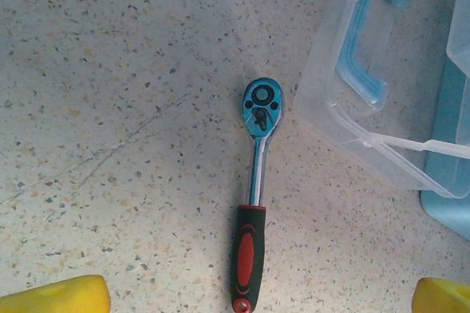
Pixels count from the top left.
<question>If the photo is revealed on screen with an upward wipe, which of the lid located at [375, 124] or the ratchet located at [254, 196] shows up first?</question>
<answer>The ratchet.</answer>
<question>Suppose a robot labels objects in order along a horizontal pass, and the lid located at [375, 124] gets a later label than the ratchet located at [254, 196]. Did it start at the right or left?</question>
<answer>Left.</answer>
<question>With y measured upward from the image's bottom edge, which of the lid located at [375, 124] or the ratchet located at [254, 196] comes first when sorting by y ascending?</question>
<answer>The ratchet.</answer>
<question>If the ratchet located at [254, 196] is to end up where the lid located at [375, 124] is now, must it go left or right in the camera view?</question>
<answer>Right.</answer>
